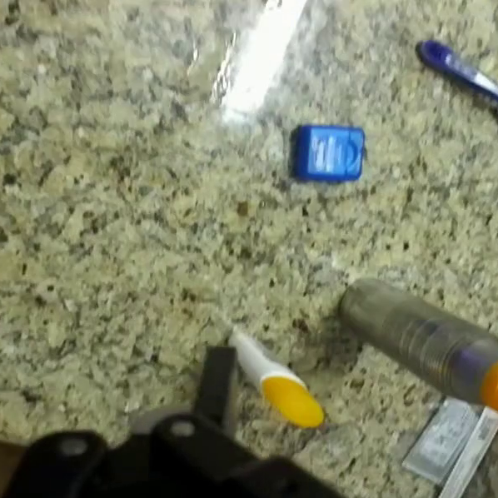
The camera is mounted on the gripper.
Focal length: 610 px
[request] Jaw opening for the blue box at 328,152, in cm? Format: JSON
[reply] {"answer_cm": 5.6}
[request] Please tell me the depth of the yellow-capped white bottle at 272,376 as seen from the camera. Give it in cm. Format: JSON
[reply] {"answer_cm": 40.1}
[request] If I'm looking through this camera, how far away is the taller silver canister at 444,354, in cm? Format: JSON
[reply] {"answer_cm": 39.0}
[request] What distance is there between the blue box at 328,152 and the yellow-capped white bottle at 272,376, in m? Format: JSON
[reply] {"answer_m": 0.172}
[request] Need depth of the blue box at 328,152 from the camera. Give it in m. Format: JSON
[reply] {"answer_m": 0.451}
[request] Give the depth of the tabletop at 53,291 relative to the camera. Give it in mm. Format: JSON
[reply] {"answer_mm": 421}
